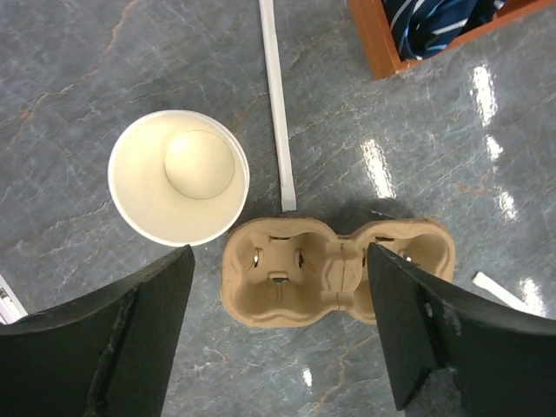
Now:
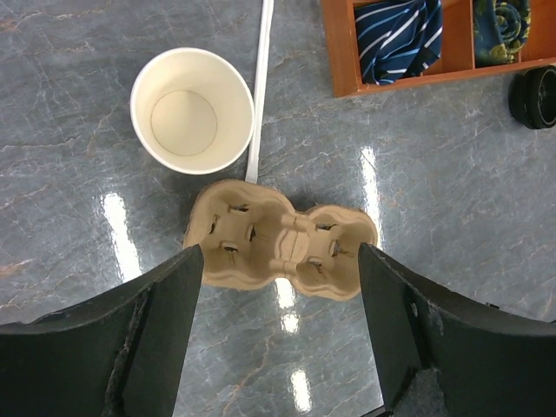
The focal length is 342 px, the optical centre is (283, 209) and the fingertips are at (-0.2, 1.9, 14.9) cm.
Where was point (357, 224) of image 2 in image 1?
[423, 236]
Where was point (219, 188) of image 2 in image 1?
[244, 232]
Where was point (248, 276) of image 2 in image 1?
[297, 313]
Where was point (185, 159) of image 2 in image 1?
[209, 202]
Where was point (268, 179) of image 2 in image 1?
[309, 197]
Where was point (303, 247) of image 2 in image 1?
[356, 274]
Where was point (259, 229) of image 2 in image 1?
[305, 256]
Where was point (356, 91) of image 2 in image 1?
[396, 71]
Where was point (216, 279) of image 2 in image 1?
[263, 320]
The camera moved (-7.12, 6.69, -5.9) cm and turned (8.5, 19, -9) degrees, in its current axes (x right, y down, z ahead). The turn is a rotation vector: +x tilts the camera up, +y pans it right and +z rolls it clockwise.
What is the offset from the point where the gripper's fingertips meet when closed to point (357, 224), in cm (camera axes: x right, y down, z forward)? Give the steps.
Match in image 1: (423, 236)
Lens distortion: small
Without the rotation = (423, 236) rotated by (-8.5, -19, 9) degrees = (295, 297)
Shift in y = 297 − 224 = 73 px
Pixels from centre = 297 − 209 = 88 px
Depth = (focal length × move down − pixels from centre × move ahead) / shift = (342 × 6.69 − 88 × (-5.9)) / 73 = (2287.98 − (-519.2)) / 73 = 2807.18 / 73 = 38.5 cm
Right of the camera = (x − centre x) × depth / focal length = (357 − 283) × 38.5 / 342 = 8.3 cm
Down from the camera = (y − centre y) × depth / focal length = (224 − 209) × 38.5 / 342 = 1.7 cm
Offset = (right, down, depth) − fingertips = (8.3, 1.7, 38.5) − (-0.2, 1.9, 14.9) = (8.5, -0.2, 23.6) cm
Between the fingers? no
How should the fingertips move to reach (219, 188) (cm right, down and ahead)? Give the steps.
Match in image 1: (244, 232)
Lens distortion: small
Without the rotation = (244, 232) rotated by (-8.5, -19, 9) degrees = (110, 272)
Shift in x = 110 − 219 = -109 px
Pixels from centre = 110 − 283 = -173 px
Depth = (focal length × move right − pixels from centre × move ahead) / shift = (342 × (-7.12) − (-173) × (-5.9)) / (-109) = (-2435.04 − 1020.7) / (-109) = -3455.74 / (-109) = 31.7 cm
Right of the camera = (x − centre x) × depth / focal length = (219 − 283) × 31.7 / 342 = -5.9 cm
Down from the camera = (y − centre y) × depth / focal length = (188 − 209) × 31.7 / 342 = -1.9 cm
Offset = (right, down, depth) − fingertips = (-5.9, -1.9, 31.7) − (-0.2, 1.9, 14.9) = (-5.7, -3.8, 16.8) cm
Between the fingers? no
